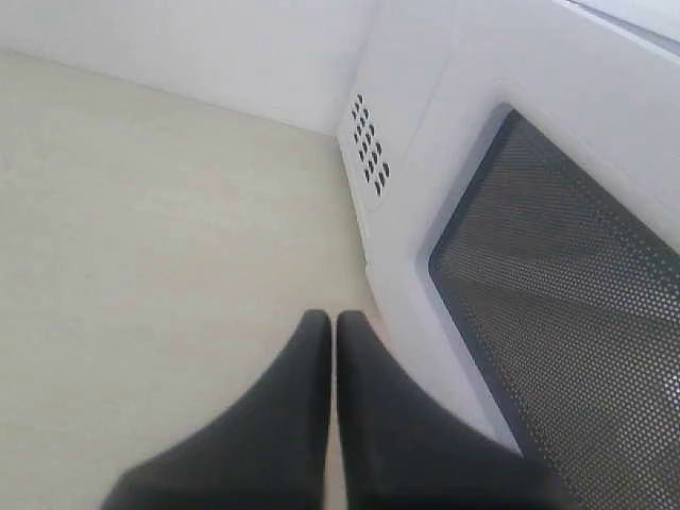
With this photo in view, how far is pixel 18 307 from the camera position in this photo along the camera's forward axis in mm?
305

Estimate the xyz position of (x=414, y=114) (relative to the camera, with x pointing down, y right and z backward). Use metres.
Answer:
(-0.091, 0.060, -0.408)

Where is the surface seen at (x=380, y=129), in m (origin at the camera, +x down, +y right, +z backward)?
(-0.093, 0.039, -0.477)

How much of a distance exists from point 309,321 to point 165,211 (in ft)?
1.13

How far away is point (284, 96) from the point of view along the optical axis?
604 mm

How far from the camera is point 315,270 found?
1.386 feet

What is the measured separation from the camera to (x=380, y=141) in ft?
1.55

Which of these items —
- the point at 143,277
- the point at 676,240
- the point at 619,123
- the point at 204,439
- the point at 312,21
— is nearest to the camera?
the point at 204,439

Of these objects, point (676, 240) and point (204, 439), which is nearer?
point (204, 439)

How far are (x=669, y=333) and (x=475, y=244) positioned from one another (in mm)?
133

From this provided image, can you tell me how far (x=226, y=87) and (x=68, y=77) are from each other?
16.4cm

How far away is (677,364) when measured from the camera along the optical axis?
0.19m

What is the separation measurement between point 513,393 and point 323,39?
43.0 centimetres

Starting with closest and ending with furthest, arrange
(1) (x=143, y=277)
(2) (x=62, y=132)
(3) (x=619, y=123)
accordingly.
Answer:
(3) (x=619, y=123) → (1) (x=143, y=277) → (2) (x=62, y=132)

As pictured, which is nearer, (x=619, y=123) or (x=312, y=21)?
(x=619, y=123)

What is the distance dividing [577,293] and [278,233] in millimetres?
266

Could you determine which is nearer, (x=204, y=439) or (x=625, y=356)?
(x=204, y=439)

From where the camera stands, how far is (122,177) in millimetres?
442

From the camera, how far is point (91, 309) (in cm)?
32.0

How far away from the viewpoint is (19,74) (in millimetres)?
532

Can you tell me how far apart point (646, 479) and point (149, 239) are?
332 millimetres

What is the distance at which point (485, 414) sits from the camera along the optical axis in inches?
10.96

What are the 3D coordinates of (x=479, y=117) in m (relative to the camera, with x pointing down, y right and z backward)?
(-0.070, 0.087, -0.321)
